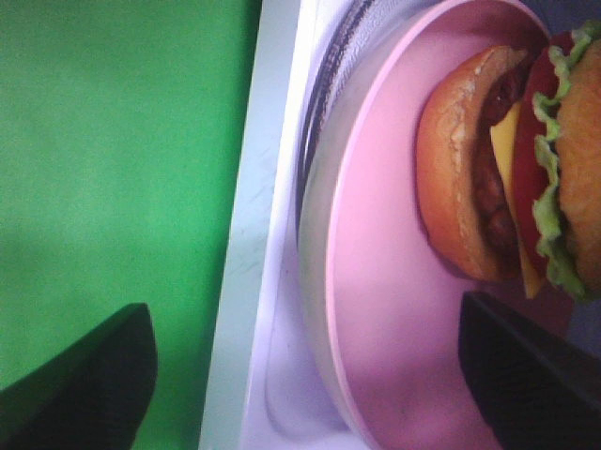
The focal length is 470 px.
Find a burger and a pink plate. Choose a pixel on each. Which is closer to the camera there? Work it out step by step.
Burger: pixel (508, 144), depth ≈ 17.2 cm
Pink plate: pixel (382, 297), depth ≈ 20.7 cm
Depths: 17.2 < 20.7
Answer: burger
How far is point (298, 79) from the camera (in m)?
0.174
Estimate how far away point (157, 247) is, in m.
0.194
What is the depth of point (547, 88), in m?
0.165
